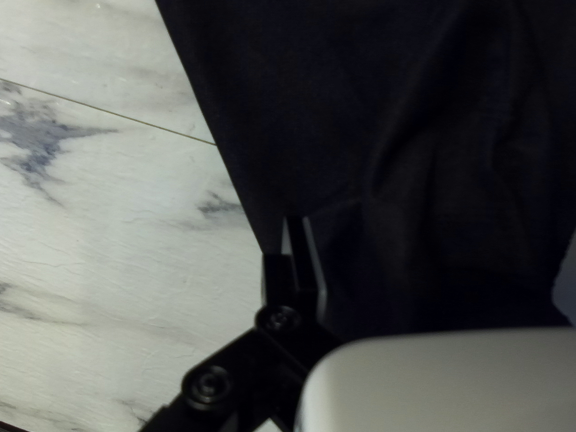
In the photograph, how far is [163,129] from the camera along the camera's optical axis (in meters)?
0.183

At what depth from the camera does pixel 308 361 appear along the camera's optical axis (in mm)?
95

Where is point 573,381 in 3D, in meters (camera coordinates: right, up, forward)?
(0.043, -0.025, 0.075)

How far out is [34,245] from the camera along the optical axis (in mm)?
228

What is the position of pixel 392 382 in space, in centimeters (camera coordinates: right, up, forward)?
(1.6, -2.6, 7.4)

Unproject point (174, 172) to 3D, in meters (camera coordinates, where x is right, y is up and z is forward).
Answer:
(-0.047, 0.018, 0.192)

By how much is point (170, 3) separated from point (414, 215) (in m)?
0.110

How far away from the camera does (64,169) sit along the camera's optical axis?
7.89 inches

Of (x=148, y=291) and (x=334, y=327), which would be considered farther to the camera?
(x=148, y=291)

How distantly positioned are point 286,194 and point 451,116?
0.207 feet

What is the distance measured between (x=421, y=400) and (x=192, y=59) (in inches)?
5.14

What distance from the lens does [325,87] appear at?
0.162 meters

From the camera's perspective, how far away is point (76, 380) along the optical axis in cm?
28.2

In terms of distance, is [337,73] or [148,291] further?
[148,291]

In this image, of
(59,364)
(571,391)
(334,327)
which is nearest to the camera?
(571,391)

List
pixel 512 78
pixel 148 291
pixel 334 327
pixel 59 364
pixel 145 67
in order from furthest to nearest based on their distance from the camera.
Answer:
pixel 59 364, pixel 148 291, pixel 334 327, pixel 145 67, pixel 512 78

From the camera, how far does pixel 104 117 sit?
0.184 m

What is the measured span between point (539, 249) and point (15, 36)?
0.208 m

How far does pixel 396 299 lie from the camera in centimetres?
19.1

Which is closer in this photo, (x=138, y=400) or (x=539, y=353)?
(x=539, y=353)

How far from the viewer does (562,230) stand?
17.4 centimetres

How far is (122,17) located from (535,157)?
147 millimetres

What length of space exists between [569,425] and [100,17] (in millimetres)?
174
